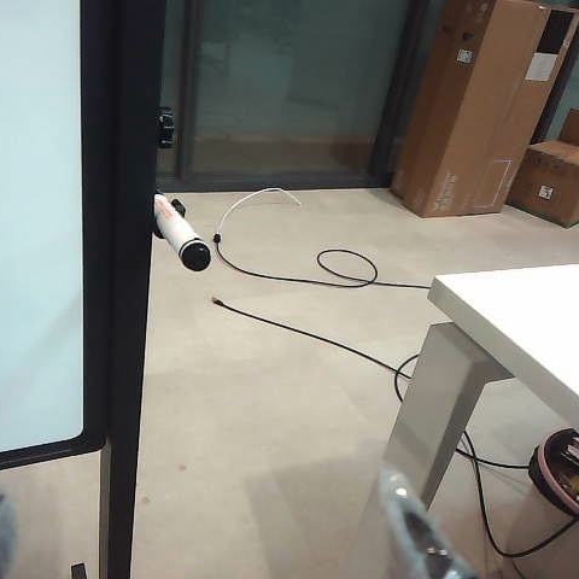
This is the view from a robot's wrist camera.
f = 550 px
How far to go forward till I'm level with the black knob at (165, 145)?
9.0 in ahead.
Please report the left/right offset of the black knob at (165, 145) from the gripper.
Roughly 1.6 in to the left for the black knob at (165, 145).
